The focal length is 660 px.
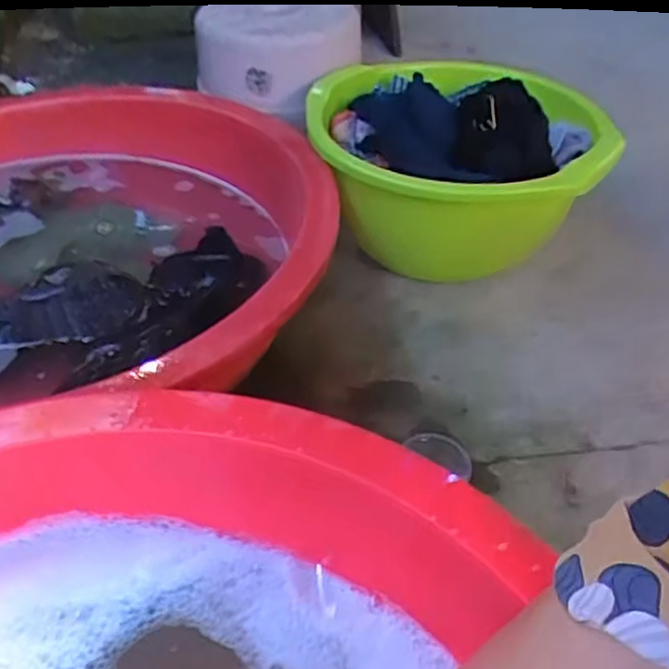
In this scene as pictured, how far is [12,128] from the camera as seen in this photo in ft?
3.299

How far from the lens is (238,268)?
0.835 metres

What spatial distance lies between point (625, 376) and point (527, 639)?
557mm

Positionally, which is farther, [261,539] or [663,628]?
[261,539]

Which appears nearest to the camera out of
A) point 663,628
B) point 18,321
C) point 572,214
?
point 663,628

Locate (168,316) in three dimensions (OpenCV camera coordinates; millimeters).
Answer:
(-187, -20, 747)

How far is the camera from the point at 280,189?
2.803 feet

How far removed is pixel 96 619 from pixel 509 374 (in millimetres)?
520

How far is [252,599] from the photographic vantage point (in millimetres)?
507

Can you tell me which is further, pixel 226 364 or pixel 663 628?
pixel 226 364

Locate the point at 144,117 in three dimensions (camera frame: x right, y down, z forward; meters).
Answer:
(-0.271, -0.309, 0.945)

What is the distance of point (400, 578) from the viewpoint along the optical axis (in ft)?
1.597

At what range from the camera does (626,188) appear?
937mm

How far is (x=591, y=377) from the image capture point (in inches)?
31.78

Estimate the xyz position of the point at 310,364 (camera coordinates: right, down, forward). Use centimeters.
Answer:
(-2.9, 3.5, 78.3)

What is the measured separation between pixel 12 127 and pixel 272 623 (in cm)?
85.9

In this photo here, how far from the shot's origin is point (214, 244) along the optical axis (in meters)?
0.809

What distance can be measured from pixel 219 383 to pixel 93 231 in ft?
1.279

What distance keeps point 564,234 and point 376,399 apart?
377 millimetres

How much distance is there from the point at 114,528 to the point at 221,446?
4.87 inches

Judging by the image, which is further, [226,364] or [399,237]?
[399,237]

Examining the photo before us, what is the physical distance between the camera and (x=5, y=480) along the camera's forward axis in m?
0.499

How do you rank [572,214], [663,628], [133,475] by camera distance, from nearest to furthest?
[663,628] < [133,475] < [572,214]
